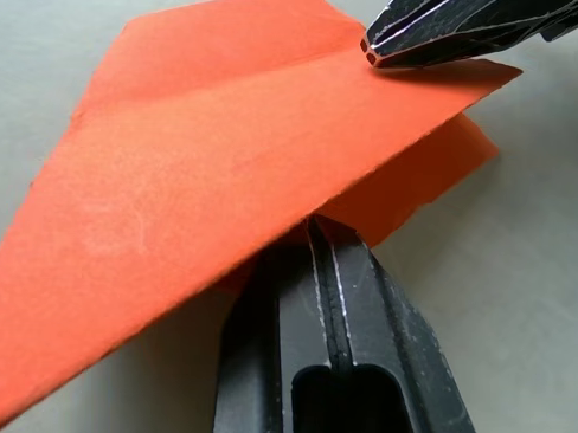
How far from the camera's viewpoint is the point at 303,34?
0.133m

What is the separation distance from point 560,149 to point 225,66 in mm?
102

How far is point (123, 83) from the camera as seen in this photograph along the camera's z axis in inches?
4.37

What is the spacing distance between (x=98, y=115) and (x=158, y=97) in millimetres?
14

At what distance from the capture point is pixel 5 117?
105 mm

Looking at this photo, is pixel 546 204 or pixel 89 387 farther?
pixel 546 204

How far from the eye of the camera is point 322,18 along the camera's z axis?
0.471 feet

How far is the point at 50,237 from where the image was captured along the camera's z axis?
0.226ft

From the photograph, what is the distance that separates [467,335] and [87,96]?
102 millimetres

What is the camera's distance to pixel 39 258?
0.066 metres

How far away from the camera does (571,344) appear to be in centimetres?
10.7

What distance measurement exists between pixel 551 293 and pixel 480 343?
0.026 metres

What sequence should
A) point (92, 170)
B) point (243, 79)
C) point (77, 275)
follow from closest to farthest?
point (77, 275) → point (92, 170) → point (243, 79)

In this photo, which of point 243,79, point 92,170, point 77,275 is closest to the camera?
point 77,275

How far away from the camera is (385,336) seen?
6.3 centimetres

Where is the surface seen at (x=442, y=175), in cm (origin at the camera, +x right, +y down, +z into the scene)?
(4.0, -1.1, 12.5)

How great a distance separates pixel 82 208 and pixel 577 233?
0.399 ft

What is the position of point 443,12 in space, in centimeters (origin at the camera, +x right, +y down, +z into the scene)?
(3.4, -4.6, 10.4)

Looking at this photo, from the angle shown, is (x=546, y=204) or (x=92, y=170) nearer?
(x=92, y=170)

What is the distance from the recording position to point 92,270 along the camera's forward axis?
6.4 cm

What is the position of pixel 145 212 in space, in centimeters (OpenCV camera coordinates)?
(-2.2, -0.1, 7.2)

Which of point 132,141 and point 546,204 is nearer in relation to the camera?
point 132,141
